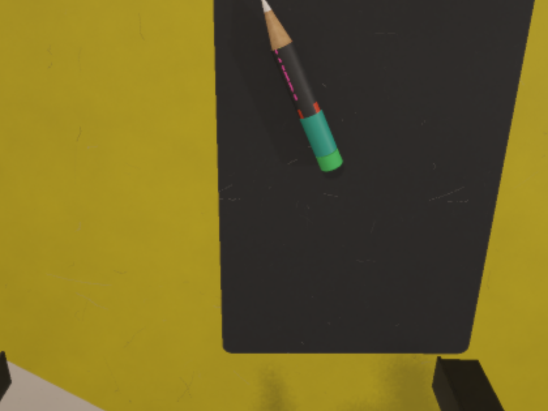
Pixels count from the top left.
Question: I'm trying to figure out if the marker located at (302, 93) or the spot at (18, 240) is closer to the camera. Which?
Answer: the marker located at (302, 93)

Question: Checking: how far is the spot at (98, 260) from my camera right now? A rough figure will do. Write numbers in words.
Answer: fifteen inches

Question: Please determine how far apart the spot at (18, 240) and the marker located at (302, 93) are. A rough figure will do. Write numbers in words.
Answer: nine inches

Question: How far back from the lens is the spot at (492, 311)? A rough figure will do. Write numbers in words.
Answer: sixteen inches

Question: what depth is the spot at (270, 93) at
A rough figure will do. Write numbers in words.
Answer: fourteen inches

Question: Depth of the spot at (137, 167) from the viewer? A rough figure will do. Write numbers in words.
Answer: fourteen inches

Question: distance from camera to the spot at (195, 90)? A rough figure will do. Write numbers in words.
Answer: thirteen inches

